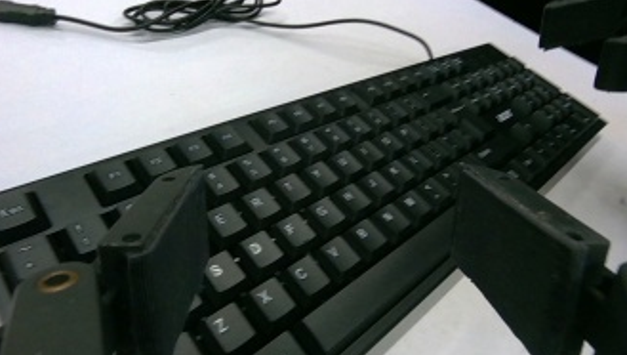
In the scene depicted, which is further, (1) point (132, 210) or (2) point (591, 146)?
(2) point (591, 146)

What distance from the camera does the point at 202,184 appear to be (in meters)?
0.11

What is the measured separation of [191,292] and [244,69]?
0.22 m

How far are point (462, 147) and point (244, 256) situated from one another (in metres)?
0.16

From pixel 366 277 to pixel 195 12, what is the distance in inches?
9.31

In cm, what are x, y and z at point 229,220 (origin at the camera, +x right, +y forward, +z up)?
(-3.5, 17.2, -1.8)

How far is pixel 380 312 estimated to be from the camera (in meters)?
0.17

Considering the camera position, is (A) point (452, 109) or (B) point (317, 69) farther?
(B) point (317, 69)

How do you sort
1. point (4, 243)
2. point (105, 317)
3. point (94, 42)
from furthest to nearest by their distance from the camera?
point (94, 42) > point (4, 243) > point (105, 317)

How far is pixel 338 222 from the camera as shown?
0.19 m

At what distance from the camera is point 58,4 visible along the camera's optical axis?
0.924 ft

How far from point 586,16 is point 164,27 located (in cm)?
26.5

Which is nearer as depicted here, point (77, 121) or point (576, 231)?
point (576, 231)

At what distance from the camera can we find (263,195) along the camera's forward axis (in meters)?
0.19

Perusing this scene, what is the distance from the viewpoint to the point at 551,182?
11.89 inches

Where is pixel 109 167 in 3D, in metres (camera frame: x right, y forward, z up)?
(-0.086, 0.171, 0.004)

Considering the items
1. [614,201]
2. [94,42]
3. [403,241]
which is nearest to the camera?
[403,241]

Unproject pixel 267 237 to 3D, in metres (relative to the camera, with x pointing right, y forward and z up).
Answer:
(-0.019, 0.172, -0.025)

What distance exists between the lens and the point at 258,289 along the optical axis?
0.511 feet

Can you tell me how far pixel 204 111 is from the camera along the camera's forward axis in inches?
9.78

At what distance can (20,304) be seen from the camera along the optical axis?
0.06 meters

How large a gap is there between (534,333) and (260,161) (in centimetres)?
14.4

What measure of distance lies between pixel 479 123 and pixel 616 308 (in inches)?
9.50
